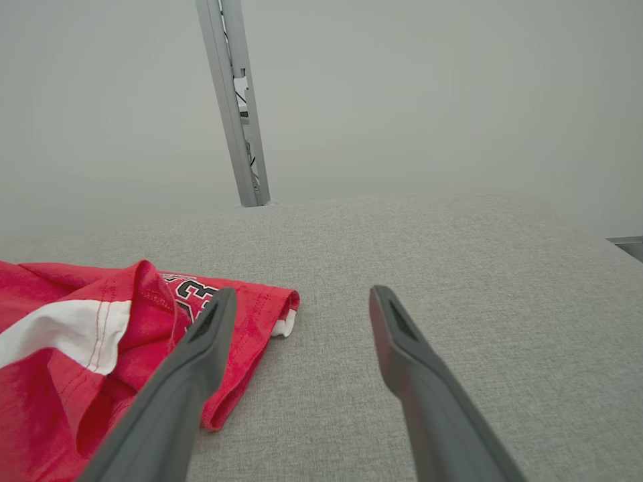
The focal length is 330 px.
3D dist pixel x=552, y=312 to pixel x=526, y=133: 0.590 m
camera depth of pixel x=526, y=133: 0.709 m
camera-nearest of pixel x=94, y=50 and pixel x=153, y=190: Pixel x=94, y=50
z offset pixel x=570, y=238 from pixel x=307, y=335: 0.111 m
